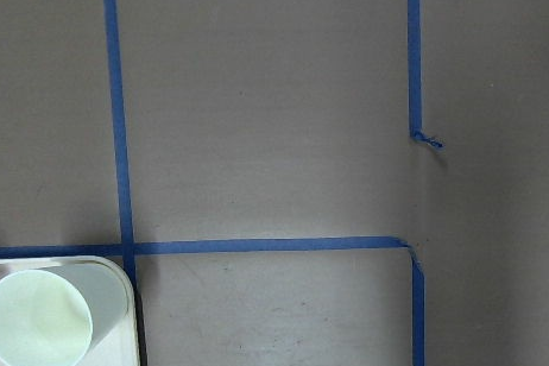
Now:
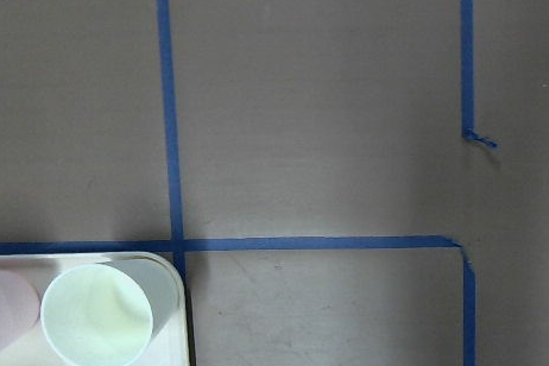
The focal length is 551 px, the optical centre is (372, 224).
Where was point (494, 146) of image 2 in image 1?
[441, 147]
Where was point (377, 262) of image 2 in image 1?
[326, 263]
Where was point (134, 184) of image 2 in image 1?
[83, 188]
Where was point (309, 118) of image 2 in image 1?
[256, 120]
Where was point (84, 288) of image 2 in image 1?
[32, 292]
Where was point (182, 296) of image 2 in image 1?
[132, 299]
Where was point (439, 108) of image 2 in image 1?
[385, 109]
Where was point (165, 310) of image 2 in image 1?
[114, 314]
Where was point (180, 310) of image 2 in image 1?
[129, 313]
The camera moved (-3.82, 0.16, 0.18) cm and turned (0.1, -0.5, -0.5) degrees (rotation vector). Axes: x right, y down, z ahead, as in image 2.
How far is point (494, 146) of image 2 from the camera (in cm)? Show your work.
Match in image 1: (441, 147)
Lens distortion: small
Corrected for the turn = (441, 147) rotated by (-0.1, 0.5, 0.5) degrees = (447, 149)
Shift in x = 447 - 494 = -47 px
Pixels from centre = 447 - 372 = 75 px
Depth = (focal length * move right - pixels from centre * move ahead) / shift = (551 * (-3.82) - 75 * 0.18) / (-47) = (-2104.82 - 13.5) / (-47) = -2118.32 / (-47) = 45.1 cm
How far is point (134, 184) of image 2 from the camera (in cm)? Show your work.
Match in image 1: (83, 188)
Lens distortion: small
Corrected for the turn = (83, 188) rotated by (-0.1, 0.5, 0.5) degrees = (89, 187)
Shift in x = 89 - 134 = -45 px
Pixels from centre = 89 - 372 = -283 px
Depth = (focal length * move right - pixels from centre * move ahead) / shift = (551 * (-3.82) - (-283) * 0.18) / (-45) = (-2104.82 - (-50.94)) / (-45) = -2053.88 / (-45) = 45.6 cm
